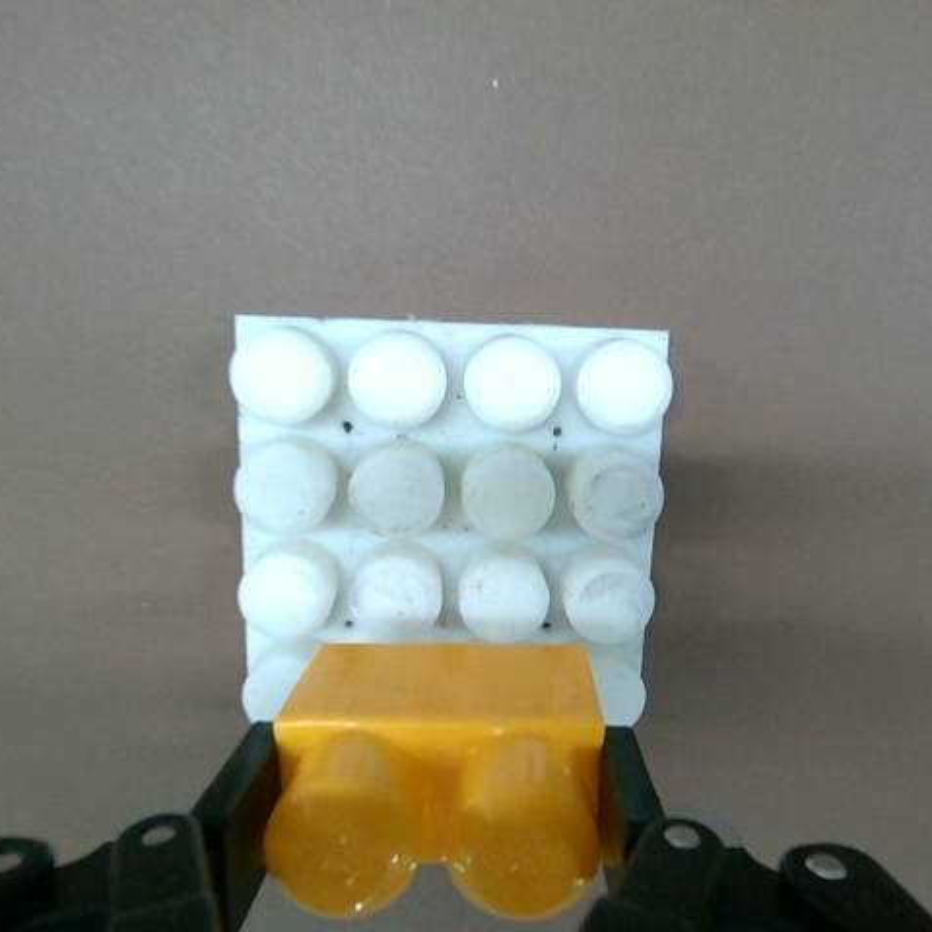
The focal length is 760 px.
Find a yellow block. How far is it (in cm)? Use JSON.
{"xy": [435, 795], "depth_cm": 14.1}
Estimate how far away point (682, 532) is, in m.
0.24
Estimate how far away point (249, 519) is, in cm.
21.4
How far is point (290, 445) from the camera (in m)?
0.21
